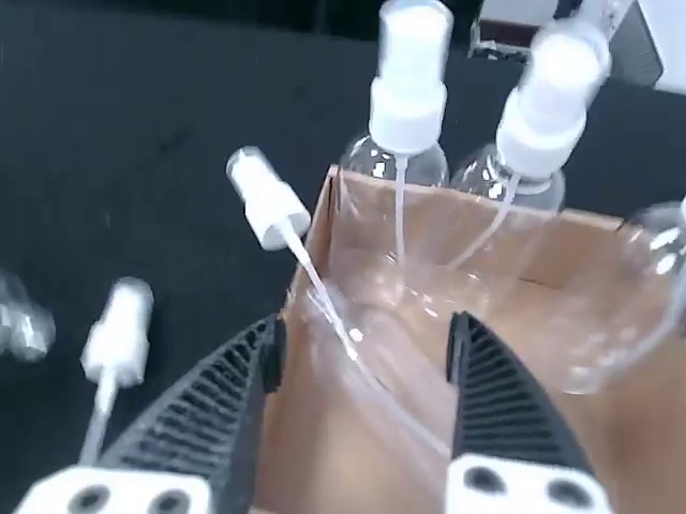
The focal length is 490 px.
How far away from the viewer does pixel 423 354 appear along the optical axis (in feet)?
0.740

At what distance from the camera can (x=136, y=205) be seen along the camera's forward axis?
0.831ft

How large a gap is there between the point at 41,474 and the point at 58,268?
0.092 metres

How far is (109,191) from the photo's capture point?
256 millimetres

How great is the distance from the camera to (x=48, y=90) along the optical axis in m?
0.290

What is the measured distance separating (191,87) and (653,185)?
28.2 centimetres

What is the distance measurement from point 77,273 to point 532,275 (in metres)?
0.222

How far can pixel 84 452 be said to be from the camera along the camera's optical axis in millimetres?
195

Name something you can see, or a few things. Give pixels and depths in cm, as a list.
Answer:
- cardboard box [310,450]: 20.3 cm

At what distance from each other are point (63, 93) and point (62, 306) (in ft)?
0.459

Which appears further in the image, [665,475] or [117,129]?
[117,129]

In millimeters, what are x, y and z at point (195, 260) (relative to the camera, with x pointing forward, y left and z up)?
(239, 69, -5)

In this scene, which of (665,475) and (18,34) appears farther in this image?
(18,34)

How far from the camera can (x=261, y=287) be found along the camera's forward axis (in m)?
0.234

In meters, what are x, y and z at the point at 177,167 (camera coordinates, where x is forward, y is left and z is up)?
(0.266, 0.087, 0.045)

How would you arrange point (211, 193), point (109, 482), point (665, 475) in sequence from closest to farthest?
point (109, 482)
point (665, 475)
point (211, 193)

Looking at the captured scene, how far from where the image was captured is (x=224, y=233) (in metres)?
0.248

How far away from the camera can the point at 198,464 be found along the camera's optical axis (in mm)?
84
